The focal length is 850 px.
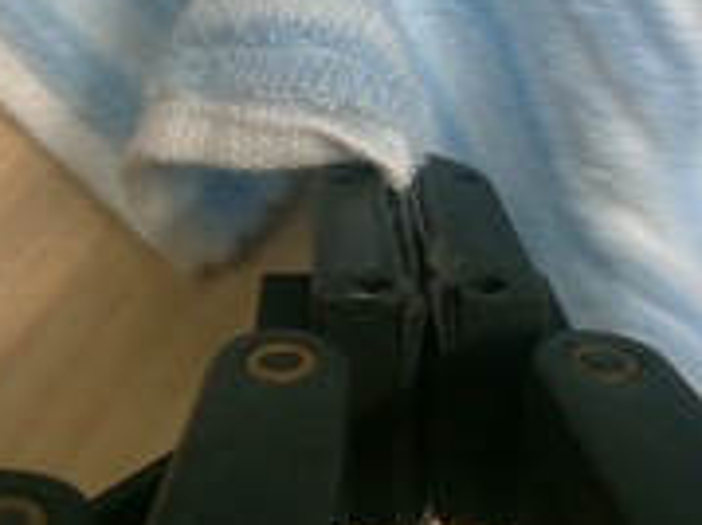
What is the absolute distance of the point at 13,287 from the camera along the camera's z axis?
136 millimetres

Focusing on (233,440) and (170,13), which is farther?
(170,13)

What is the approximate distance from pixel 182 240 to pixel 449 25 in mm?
58

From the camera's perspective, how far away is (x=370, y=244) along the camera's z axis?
0.302ft

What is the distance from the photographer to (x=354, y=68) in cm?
11.6

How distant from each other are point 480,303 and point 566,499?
2.0 centimetres

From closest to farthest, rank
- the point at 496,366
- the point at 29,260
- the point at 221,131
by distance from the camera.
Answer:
the point at 496,366 → the point at 221,131 → the point at 29,260

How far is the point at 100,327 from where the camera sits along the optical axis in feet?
0.45

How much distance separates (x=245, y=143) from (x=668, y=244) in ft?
0.25

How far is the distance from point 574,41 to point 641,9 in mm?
12

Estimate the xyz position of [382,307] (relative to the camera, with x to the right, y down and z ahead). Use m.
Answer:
(0.003, 0.004, 0.083)

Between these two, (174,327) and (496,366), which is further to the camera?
(174,327)

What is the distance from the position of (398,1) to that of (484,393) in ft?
0.26

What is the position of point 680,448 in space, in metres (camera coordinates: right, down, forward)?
(0.025, 0.014, 0.066)

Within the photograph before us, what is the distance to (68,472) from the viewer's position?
0.14 meters

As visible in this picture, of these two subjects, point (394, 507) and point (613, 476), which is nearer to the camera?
point (613, 476)

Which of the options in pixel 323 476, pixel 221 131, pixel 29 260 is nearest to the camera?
pixel 323 476

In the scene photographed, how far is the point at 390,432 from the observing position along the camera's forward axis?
0.09 meters

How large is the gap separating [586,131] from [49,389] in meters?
0.10

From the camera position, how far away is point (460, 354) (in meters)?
0.08

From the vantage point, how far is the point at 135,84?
0.14 meters

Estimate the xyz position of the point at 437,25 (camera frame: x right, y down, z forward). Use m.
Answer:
(0.015, -0.041, 0.143)

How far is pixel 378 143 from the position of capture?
114 millimetres
